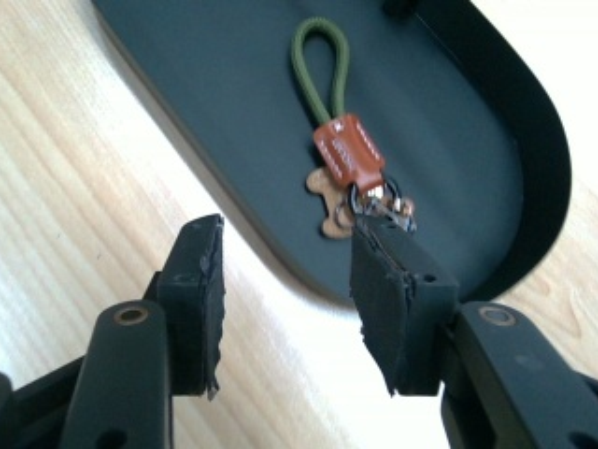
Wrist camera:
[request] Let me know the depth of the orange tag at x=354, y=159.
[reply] 202 mm
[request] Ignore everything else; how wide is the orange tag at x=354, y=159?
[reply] 26 mm
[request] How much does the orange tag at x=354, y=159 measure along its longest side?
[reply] 38 mm
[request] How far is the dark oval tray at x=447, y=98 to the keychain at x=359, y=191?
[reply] 79 mm
